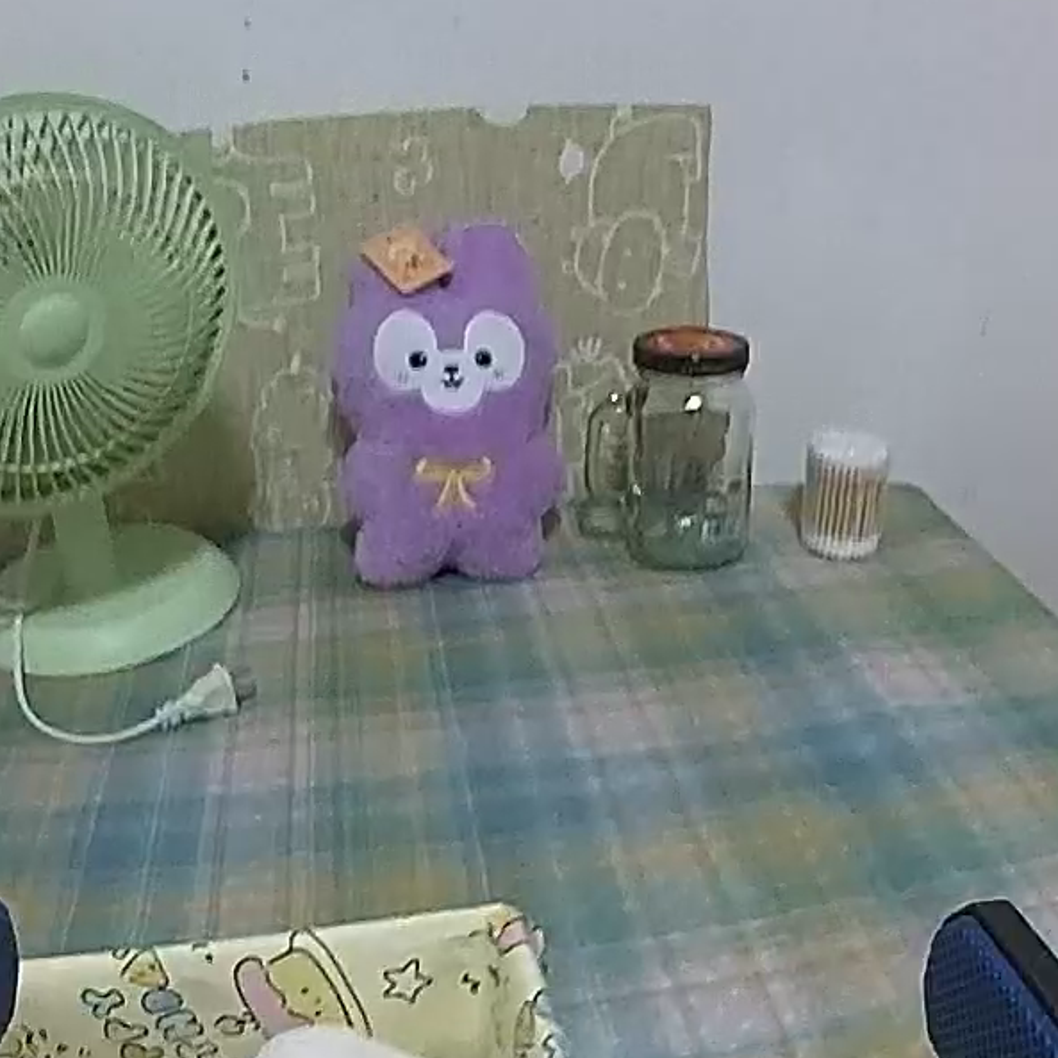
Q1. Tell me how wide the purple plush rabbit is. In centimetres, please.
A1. ~12.8 centimetres

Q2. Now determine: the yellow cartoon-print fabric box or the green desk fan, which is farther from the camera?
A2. the green desk fan

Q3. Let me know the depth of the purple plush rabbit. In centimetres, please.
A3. ~65.1 centimetres

